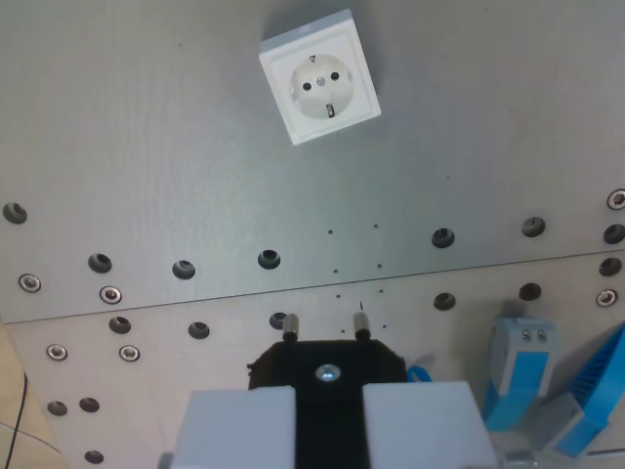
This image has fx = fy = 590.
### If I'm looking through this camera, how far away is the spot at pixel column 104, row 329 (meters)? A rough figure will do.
Roughly 0.51 m.

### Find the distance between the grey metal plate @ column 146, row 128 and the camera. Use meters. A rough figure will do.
Its depth is about 0.43 m.

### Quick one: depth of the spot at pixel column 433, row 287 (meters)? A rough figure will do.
Estimated at 0.50 m.

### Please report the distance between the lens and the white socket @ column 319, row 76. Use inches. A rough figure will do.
Roughly 15 in from the viewpoint.

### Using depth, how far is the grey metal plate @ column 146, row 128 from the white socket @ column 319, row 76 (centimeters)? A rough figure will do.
Straight line: 14 cm.

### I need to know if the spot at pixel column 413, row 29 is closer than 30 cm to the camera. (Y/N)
N

